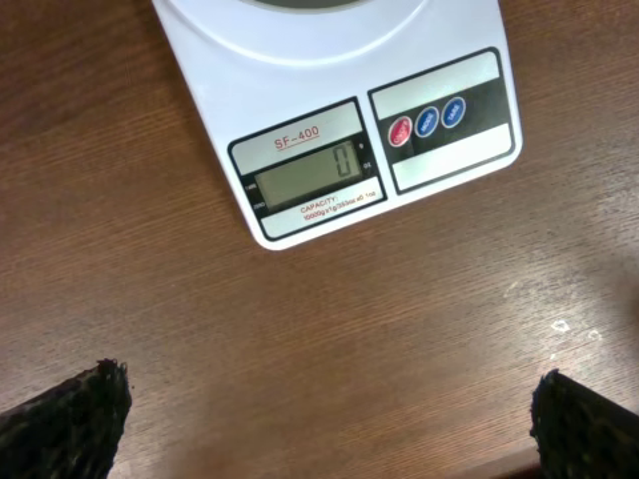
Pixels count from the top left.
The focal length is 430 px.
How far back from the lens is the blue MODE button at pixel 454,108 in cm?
22.0
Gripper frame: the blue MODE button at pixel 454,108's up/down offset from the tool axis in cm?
up by 3.6
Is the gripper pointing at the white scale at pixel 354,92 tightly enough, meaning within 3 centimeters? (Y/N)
N
